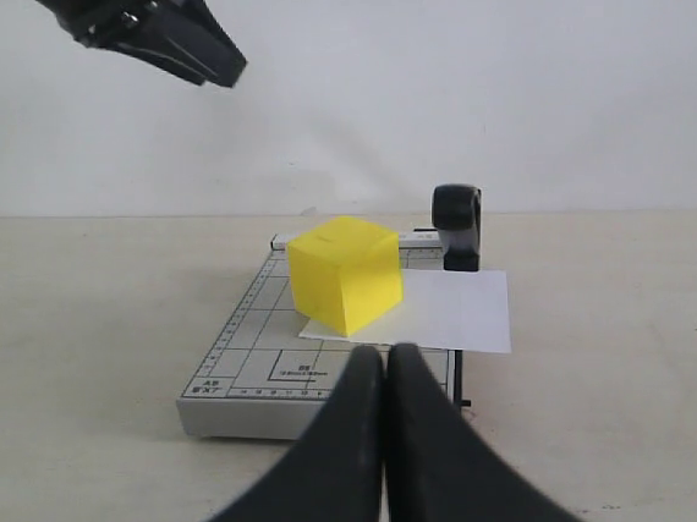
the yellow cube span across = 8 cm
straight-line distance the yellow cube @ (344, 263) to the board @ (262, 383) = 9 cm
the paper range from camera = 45 cm
